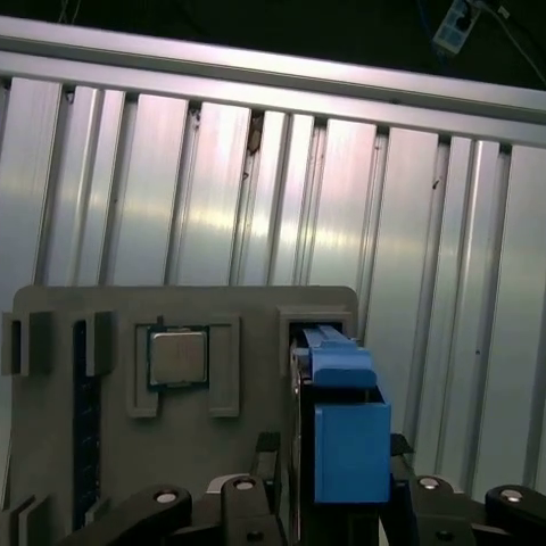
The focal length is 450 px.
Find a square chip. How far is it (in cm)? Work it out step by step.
Location: (179, 356)
Edge pixels: (149, 357), (206, 357)
Size in the image = 206 − 149 = 57 px
Real size ≈ 3.2 cm
Depth = focal length × real size / size in the image = 450 × 3.2 / 57 = 25.3 cm
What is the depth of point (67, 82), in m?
0.281
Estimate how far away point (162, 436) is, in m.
0.267
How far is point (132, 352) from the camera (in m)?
0.259
